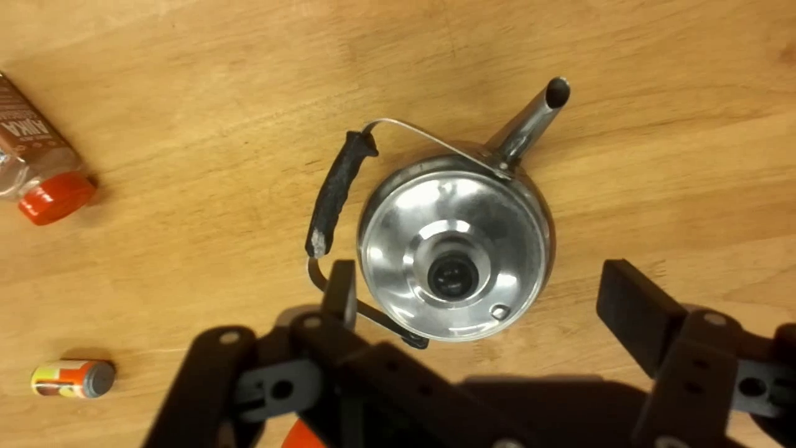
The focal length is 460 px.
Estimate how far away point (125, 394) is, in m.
0.394
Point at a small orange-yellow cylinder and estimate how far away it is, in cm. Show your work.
Position in the image: (73, 378)
Edges: (73, 359), (73, 398)
Span in pixels = 398 - 359 = 39 px
True span ≈ 3.1 cm
Distance from the camera = focal length × true span / span in pixels = 460 × 3.1 / 39 = 36.6 cm
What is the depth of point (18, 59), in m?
0.317
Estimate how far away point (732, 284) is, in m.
0.300
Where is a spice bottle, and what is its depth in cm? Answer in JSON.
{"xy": [43, 156], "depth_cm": 30.5}
